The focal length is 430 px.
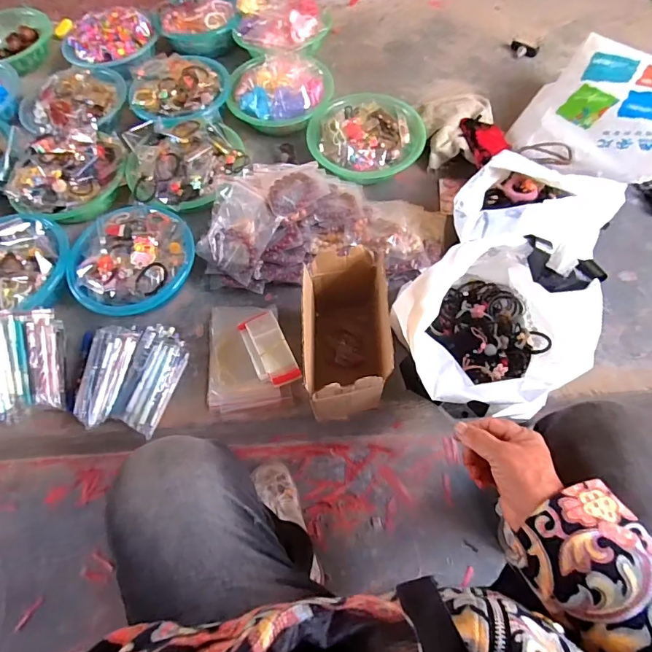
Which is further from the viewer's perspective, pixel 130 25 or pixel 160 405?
pixel 130 25

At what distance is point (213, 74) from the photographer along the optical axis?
967 millimetres

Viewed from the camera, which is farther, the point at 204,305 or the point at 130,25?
the point at 130,25

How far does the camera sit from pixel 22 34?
110.0cm

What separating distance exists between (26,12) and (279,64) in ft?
2.364

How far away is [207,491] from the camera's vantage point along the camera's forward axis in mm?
430

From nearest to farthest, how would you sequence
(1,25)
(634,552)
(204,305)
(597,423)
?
1. (634,552)
2. (597,423)
3. (204,305)
4. (1,25)

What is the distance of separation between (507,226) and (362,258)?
0.282 meters

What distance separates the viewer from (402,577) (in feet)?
2.516

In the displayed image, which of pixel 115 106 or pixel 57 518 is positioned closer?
pixel 57 518

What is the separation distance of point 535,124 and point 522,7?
0.521 meters

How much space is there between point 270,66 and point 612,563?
3.392 feet

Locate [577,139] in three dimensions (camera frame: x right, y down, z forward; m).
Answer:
(0.482, -0.358, 0.826)

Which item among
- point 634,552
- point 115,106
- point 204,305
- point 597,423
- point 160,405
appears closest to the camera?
point 634,552

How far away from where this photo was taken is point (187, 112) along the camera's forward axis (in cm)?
92.0

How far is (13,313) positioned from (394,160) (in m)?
0.748

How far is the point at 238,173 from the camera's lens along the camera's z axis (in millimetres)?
843

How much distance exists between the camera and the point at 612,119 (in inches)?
31.25

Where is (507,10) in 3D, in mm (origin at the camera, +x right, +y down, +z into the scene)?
(482, -839, 1145)

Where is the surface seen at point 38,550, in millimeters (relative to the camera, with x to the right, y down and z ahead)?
(-546, 427, 816)

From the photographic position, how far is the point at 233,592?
39.0 cm

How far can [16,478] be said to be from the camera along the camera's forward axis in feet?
2.879

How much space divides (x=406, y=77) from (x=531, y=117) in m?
0.327
